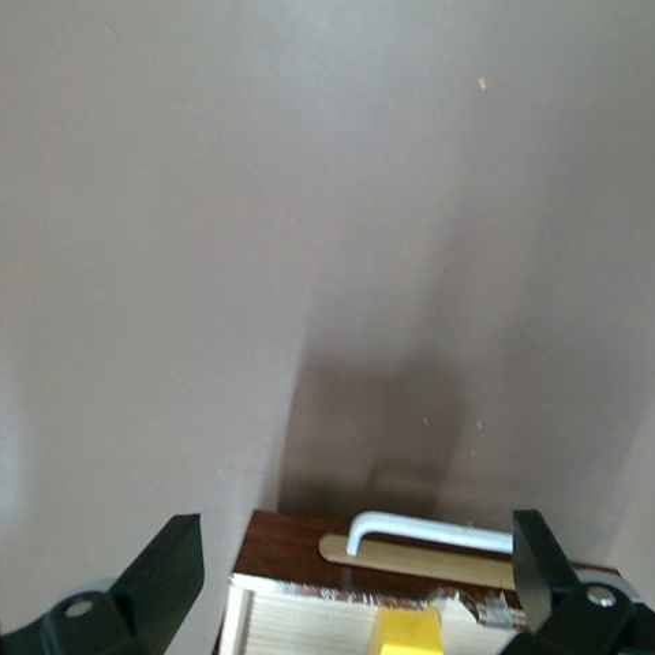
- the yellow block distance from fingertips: 30.9 centimeters
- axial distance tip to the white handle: 21.7 centimeters
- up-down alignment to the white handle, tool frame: down: 10.9 centimeters
